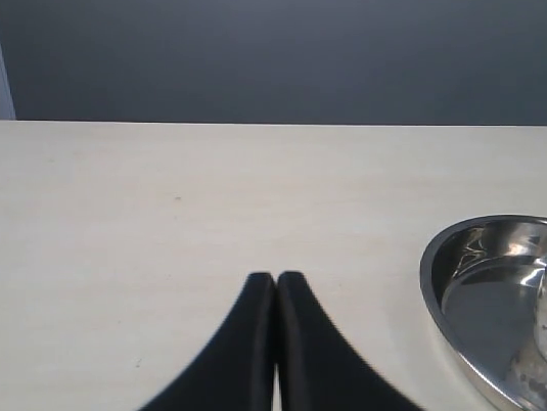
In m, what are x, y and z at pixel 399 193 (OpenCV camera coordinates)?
(0.138, -0.013, 0.554)

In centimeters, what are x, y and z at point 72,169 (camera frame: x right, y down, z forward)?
(-22.2, -4.0, 55.4)

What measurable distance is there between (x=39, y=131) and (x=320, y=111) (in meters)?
0.564

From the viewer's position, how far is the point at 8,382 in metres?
0.320

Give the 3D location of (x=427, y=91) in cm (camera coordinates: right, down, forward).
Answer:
(31.5, -23.3, 102.4)

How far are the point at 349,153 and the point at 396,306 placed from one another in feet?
0.891

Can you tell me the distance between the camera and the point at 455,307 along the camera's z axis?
0.401 metres

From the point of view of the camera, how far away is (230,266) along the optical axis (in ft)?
1.401

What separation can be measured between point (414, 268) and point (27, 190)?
385 mm

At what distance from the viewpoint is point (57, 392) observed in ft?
1.040

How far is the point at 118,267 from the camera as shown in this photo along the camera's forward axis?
41.9cm

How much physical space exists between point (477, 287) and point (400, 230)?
0.094 metres

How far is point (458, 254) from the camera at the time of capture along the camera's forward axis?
0.432 m

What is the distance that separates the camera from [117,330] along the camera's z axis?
0.361 metres

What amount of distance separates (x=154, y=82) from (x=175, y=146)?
393 millimetres

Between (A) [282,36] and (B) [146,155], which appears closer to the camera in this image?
(B) [146,155]

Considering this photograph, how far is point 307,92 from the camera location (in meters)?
0.998

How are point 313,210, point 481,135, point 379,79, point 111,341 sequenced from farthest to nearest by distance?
point 379,79, point 481,135, point 313,210, point 111,341

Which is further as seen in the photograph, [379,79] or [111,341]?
[379,79]

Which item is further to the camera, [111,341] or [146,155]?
[146,155]

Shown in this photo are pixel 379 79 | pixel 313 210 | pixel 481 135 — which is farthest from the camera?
pixel 379 79

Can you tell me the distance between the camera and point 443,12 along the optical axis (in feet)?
3.078

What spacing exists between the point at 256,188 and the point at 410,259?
0.177 meters
